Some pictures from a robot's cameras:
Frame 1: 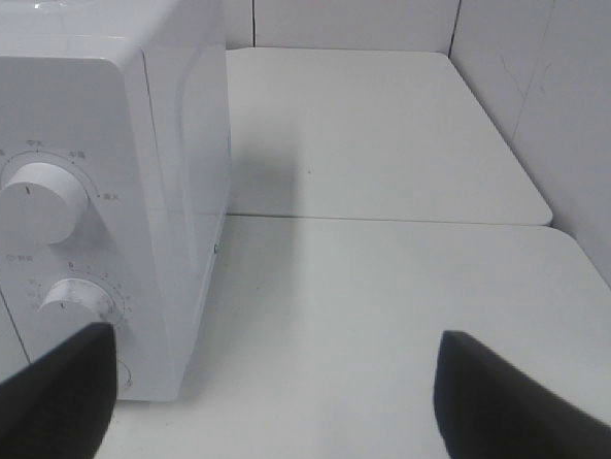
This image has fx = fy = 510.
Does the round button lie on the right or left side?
Left
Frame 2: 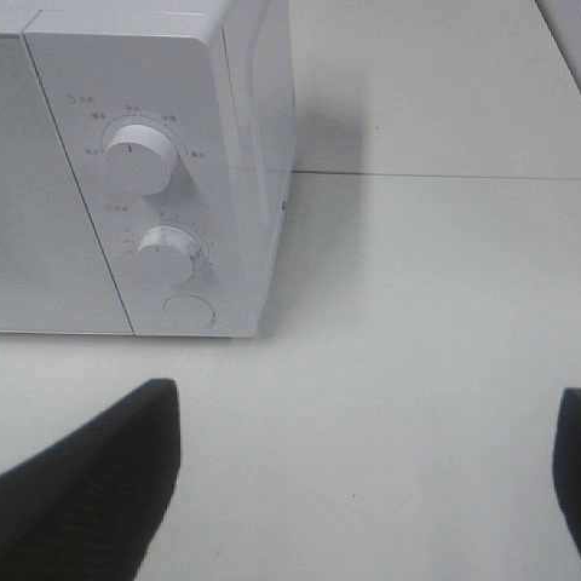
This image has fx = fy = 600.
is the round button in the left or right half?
Left
